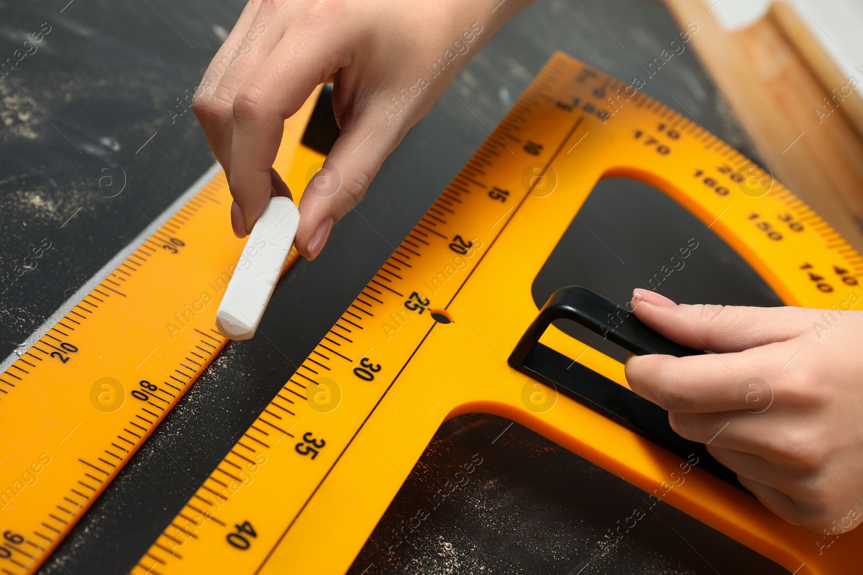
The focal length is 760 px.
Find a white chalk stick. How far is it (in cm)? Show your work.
Position in the image: (257, 270)
Edges: (230, 337), (288, 199)
Apparent size = √((288 - 230)² + (337 - 199)²) = 150 px
Actual size ≈ 6.4 cm
Distance = focal length · actual size / apparent size = 760 · 6.4 / 150 = 32.4 cm
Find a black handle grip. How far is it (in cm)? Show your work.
Position in the image: (602, 385)
Edges: (539, 310), (745, 490)
Apparent size = √((745 - 539)² + (490 - 310)²) = 274 px
Actual size ≈ 12.3 cm
Distance = focal length · actual size / apparent size = 760 · 12.3 / 274 = 34.1 cm
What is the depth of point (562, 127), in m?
0.478
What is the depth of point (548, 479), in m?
0.361
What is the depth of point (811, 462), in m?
0.298
